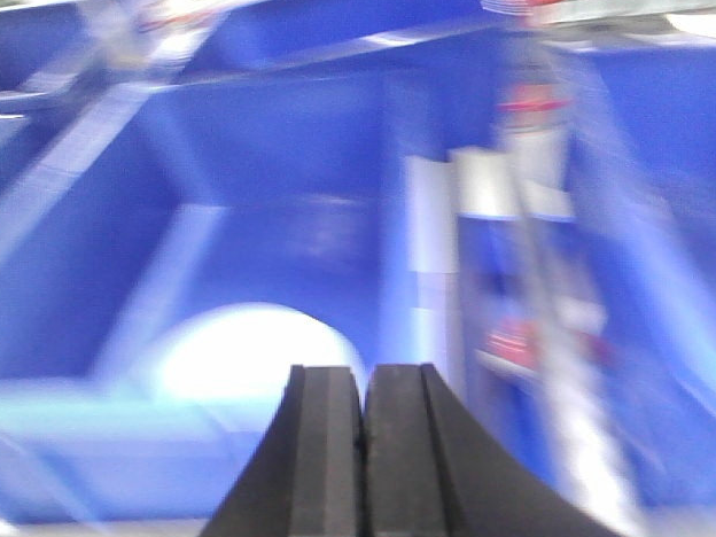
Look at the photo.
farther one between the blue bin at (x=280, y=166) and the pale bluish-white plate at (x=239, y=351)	blue bin
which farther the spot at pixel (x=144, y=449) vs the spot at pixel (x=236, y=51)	spot at pixel (x=236, y=51)
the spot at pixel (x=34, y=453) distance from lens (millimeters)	348
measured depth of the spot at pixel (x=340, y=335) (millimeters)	561
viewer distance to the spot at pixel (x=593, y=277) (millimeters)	494
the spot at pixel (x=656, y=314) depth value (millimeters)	322
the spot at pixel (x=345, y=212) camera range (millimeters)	709
